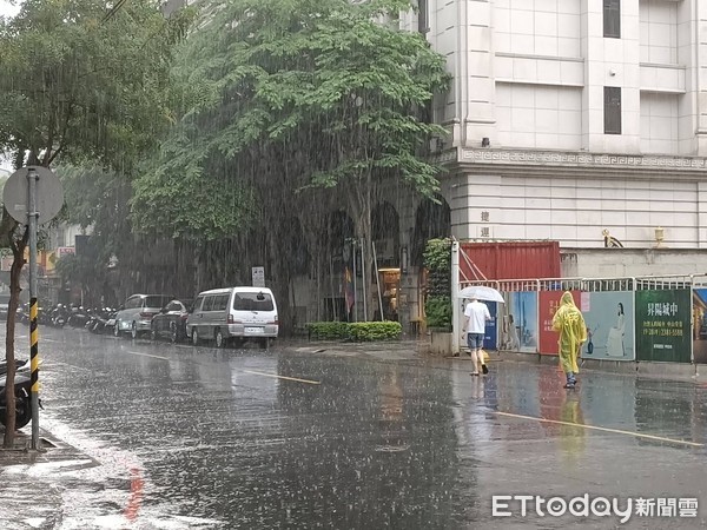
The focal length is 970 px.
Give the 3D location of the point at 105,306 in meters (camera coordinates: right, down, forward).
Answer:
(-13.85, 2.34, 54.25)

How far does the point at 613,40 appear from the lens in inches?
1389

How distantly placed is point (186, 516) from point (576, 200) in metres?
29.2

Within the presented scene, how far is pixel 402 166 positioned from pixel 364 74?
3.36 meters

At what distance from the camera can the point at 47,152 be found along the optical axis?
38.7 feet

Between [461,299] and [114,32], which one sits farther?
[461,299]

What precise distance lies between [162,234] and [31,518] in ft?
99.2

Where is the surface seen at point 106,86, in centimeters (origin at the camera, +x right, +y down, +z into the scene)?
(-285, -206, 1120)

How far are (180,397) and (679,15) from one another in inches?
1117

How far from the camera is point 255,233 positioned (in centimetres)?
3997

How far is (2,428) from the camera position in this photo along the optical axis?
1314 centimetres

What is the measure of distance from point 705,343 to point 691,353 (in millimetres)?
357

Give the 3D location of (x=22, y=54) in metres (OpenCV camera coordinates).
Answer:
(-3.63, -2.31, 10.66)

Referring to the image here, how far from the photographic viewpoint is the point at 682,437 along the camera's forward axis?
11047 mm

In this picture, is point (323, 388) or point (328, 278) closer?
point (323, 388)

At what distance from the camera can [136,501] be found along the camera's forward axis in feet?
26.9

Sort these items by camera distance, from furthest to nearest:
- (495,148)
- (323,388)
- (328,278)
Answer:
(328,278), (495,148), (323,388)

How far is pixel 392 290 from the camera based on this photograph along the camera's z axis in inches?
1551

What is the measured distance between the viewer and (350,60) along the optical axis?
3212 centimetres

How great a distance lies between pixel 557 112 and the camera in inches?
1384

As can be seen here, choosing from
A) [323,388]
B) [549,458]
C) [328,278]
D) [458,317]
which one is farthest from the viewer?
[328,278]

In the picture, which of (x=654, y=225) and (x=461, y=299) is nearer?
(x=461, y=299)

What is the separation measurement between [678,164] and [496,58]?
313 inches
